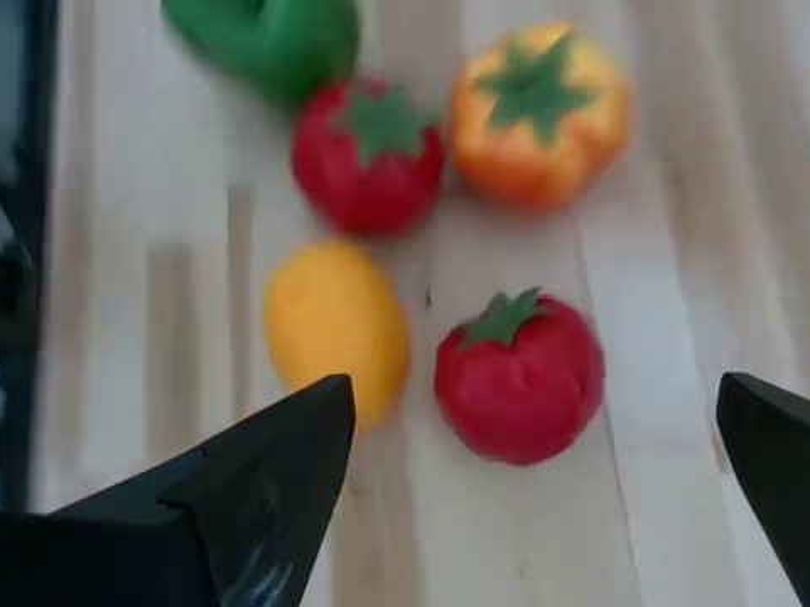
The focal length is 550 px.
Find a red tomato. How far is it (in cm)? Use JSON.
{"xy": [368, 159], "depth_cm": 21.8}
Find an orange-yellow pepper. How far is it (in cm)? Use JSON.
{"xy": [540, 91], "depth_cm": 21.9}
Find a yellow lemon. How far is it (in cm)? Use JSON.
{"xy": [334, 322], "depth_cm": 21.7}
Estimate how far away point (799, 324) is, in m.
0.25
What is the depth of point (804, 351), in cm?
24.7
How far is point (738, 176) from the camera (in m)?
0.27
